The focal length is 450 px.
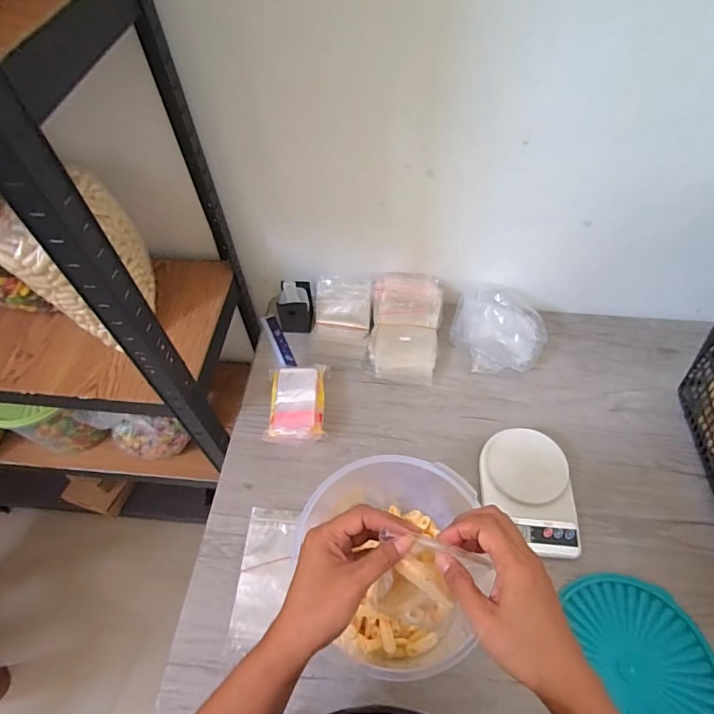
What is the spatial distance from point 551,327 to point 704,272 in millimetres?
264

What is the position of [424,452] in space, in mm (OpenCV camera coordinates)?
(108, 153, 726)

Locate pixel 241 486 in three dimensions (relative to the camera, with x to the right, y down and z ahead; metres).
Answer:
(-0.178, 0.200, 0.700)

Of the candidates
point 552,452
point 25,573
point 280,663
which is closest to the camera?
point 280,663

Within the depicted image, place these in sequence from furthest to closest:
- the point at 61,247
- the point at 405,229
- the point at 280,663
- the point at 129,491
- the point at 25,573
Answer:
the point at 25,573
the point at 129,491
the point at 405,229
the point at 61,247
the point at 280,663

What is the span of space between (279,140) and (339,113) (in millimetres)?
102

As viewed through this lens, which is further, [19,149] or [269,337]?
[269,337]

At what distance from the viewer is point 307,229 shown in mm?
803

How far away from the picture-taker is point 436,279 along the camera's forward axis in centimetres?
82.7

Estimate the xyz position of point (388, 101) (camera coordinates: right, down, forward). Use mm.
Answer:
(44, -361, 643)

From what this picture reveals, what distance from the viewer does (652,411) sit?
2.439 feet

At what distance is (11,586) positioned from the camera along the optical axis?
4.742 ft

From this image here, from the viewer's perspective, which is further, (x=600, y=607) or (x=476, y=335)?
(x=476, y=335)

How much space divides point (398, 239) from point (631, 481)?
53.2 cm

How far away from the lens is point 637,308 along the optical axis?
84.4 cm

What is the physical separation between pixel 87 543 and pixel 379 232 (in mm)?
1574

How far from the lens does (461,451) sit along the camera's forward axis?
0.724m

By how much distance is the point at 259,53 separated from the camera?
0.604 meters

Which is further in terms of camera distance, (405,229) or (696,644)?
(405,229)

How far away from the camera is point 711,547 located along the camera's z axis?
626 millimetres

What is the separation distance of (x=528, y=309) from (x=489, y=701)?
1.860 ft

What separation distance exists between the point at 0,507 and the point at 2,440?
1.780ft

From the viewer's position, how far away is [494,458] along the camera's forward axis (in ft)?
2.232
